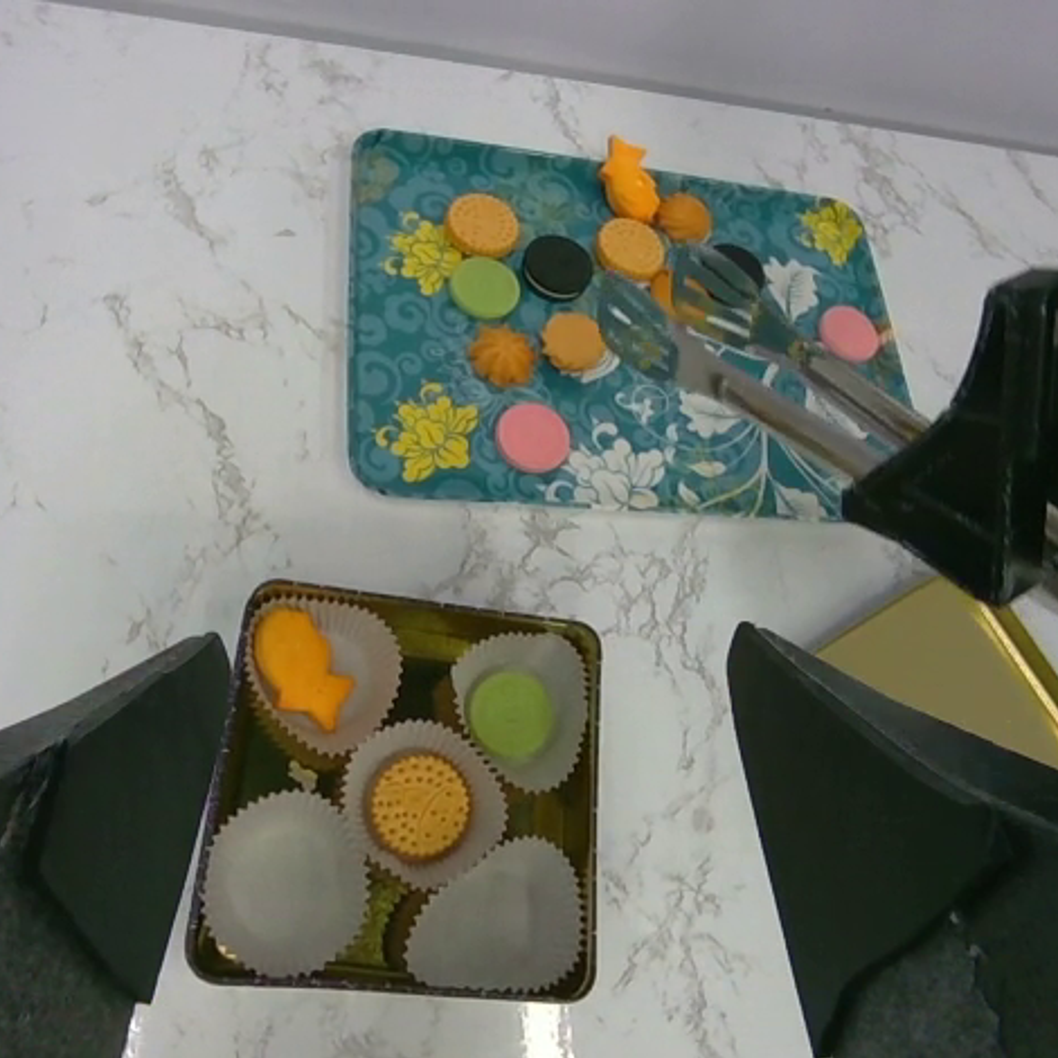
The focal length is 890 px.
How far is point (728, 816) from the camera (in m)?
0.47
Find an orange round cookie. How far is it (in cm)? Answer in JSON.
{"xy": [417, 804], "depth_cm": 40.8}
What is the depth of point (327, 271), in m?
0.54
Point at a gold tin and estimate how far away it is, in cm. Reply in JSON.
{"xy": [433, 631], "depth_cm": 43.9}
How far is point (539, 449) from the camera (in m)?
0.52
